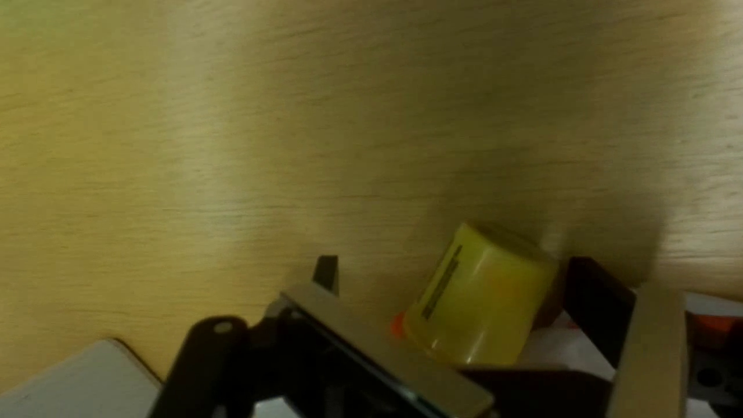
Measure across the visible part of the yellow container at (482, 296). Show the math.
Real size ≈ 3.8 cm
Edges: (434, 272), (531, 327)
Size in pixels = √((531 - 434)² + (327 - 272)²) = 112 px
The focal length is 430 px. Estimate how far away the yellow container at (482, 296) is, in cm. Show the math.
Distance from the camera = focal length × real size / size in pixels = 430 × 3.8 / 112 = 14.6 cm
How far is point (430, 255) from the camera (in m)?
0.186
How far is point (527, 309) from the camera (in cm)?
14.4
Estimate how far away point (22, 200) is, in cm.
26.8
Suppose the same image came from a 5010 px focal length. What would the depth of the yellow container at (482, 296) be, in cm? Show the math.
Distance from the camera = focal length × real size / size in pixels = 5010 × 3.8 / 112 = 170.0 cm
